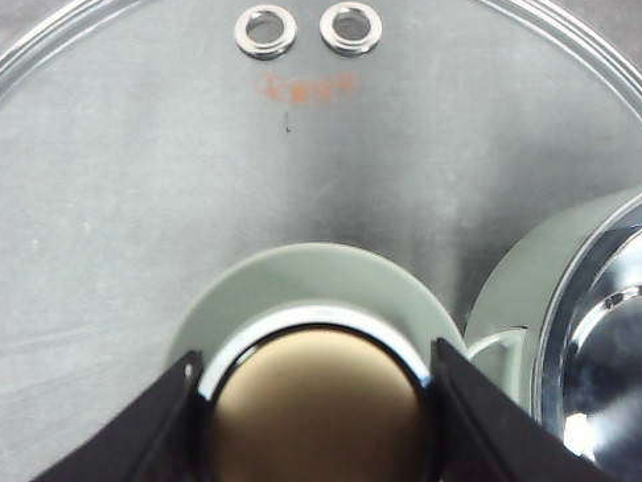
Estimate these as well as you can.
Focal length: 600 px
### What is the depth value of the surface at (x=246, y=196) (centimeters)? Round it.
I'd estimate 42 cm.

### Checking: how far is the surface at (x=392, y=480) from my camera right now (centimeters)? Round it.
9 cm or so.

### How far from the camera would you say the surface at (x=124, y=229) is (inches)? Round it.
16 in.

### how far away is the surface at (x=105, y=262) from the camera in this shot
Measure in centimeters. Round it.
I'd estimate 41 cm.

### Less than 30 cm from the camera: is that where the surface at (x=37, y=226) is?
No.

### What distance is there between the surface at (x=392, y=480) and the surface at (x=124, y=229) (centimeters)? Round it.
Looks like 36 cm.

